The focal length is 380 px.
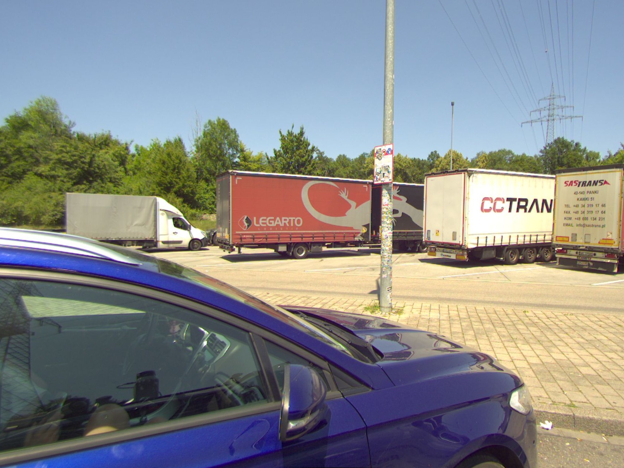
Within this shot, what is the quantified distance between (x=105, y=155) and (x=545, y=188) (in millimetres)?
40234

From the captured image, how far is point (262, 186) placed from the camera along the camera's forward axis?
1821 centimetres

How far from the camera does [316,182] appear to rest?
19.5 m

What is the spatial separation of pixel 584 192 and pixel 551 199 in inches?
46.8

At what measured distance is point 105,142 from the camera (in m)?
45.9

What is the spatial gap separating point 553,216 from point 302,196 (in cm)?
1133

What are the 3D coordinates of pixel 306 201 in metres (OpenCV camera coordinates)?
(-0.24, -1.56, 19.26)

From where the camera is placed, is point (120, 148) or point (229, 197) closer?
point (229, 197)

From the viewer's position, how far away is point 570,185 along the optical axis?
15052 millimetres

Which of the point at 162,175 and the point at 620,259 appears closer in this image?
the point at 620,259

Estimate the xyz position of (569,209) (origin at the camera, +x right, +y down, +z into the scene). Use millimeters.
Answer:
(10532, -956, 15032)

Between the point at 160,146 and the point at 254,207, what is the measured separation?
25.0m

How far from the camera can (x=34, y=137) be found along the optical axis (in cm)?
4282

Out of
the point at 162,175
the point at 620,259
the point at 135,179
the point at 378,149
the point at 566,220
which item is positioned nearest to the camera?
the point at 378,149

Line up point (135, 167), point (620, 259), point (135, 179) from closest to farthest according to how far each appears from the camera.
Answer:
point (620, 259) < point (135, 179) < point (135, 167)

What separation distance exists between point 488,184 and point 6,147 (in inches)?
1888

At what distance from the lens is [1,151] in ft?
134

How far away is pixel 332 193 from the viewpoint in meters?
19.9

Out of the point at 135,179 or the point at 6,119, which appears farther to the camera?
the point at 6,119

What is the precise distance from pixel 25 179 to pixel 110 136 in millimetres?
16673

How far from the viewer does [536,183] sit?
17488 millimetres

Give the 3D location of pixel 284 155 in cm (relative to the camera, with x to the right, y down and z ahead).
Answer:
(-300, -846, 4347)

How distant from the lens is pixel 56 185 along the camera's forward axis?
121 ft
